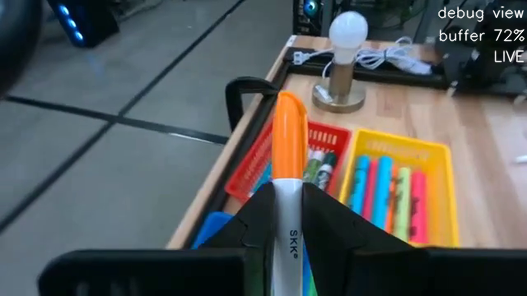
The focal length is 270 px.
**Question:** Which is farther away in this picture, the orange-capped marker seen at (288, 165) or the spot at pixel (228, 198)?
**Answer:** spot at pixel (228, 198)

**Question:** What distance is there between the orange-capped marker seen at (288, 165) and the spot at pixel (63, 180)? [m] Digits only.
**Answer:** 1.904

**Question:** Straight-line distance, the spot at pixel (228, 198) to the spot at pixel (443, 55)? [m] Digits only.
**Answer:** 0.517

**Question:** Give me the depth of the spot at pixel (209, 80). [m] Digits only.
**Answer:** 2.282

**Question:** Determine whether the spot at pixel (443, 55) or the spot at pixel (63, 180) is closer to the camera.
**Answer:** spot at pixel (443, 55)

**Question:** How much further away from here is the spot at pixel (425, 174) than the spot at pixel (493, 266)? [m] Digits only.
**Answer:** 0.310

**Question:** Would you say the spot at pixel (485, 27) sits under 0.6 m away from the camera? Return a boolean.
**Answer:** true

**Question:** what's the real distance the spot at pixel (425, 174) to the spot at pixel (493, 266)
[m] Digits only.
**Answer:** 0.358

